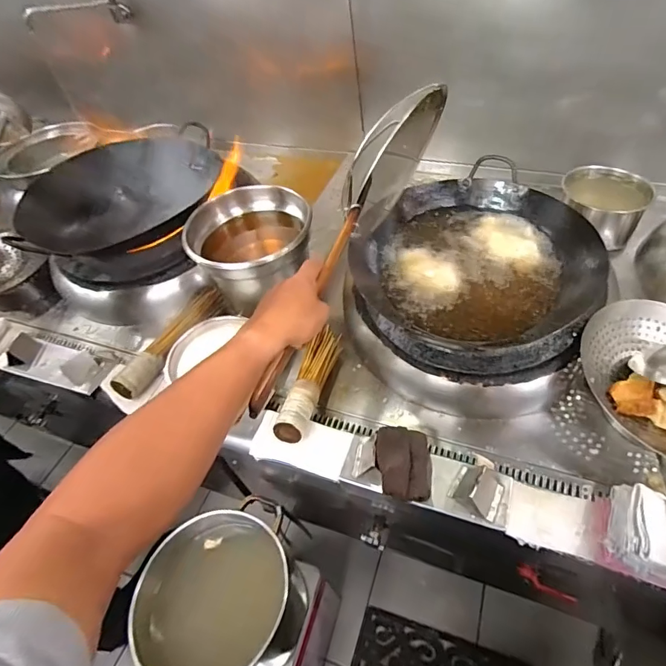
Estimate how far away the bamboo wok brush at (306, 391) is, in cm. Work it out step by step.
Edges: (332, 330), (283, 442)
Real span across the line of sight ≈ 22.3 cm
Span in pixels = √((332 - 283)² + (442 - 330)²) = 122 px
Focal length ≈ 430 px
Distance = focal length · real span / span in pixels = 430 · 22.3 / 122 = 78.6 cm
